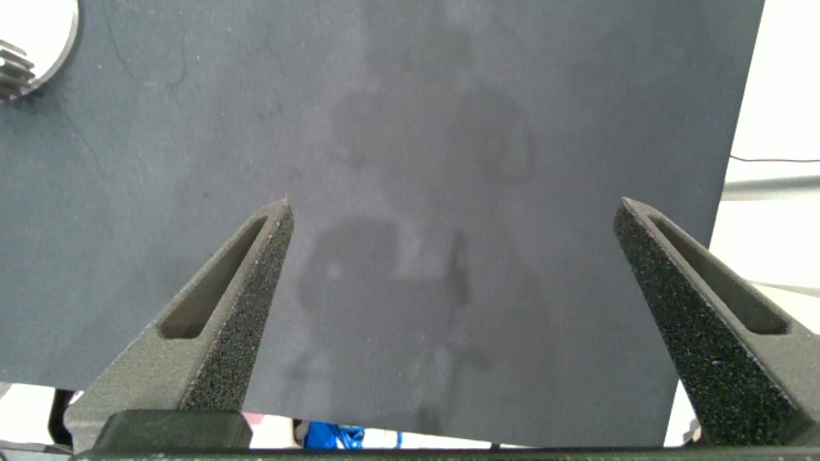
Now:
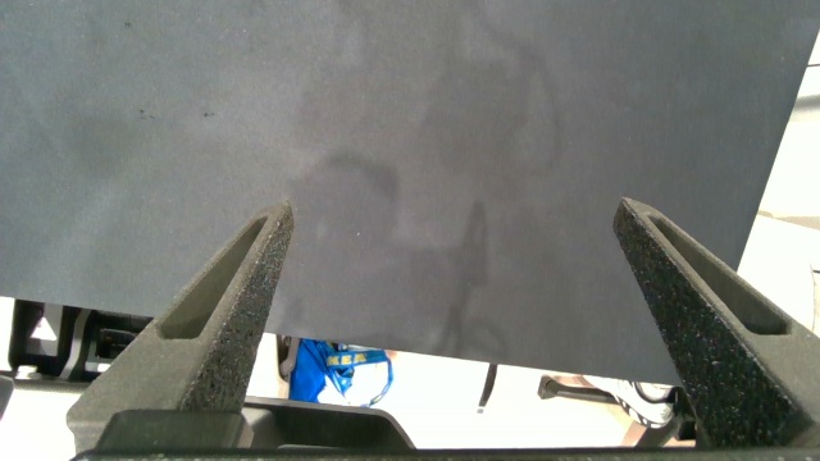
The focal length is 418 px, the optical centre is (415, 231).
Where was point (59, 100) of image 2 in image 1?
[153, 248]
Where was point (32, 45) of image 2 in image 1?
[140, 212]
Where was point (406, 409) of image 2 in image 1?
out of view
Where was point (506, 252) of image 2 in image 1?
[486, 350]
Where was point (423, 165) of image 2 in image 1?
[418, 285]
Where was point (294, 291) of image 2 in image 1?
[317, 385]
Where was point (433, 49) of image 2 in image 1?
[424, 199]
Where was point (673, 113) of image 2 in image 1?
[615, 236]
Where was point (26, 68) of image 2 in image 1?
[134, 228]
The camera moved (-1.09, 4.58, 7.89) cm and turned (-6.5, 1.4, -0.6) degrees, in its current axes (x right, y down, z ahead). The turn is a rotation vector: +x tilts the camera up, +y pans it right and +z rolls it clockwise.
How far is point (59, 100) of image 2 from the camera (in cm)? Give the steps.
Same point in image 1: (153, 248)
Lens distortion: small
Corrected for the turn = (153, 248) rotated by (6.5, -1.4, 0.6) degrees = (138, 198)
Parallax in y = 198 - 100 = 98 px
Pixels from centre = 198 - 231 = -33 px
Depth = (focal length * move down - pixels from centre * move ahead) / parallax = (418 * 4.58 - (-33) * 7.89) / 98 = (1914.44 - (-260.37)) / 98 = 2174.81 / 98 = 22.2 cm
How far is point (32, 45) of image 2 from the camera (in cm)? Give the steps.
Same point in image 1: (140, 212)
Lens distortion: small
Corrected for the turn = (140, 212) rotated by (6.5, -1.4, 0.6) degrees = (122, 160)
Parallax in y = 160 - 45 = 115 px
Pixels from centre = 160 - 231 = -71 px
Depth = (focal length * move down - pixels from centre * move ahead) / parallax = (418 * 4.58 - (-71) * 7.89) / 115 = (1914.44 - (-560.19)) / 115 = 2474.63 / 115 = 21.5 cm
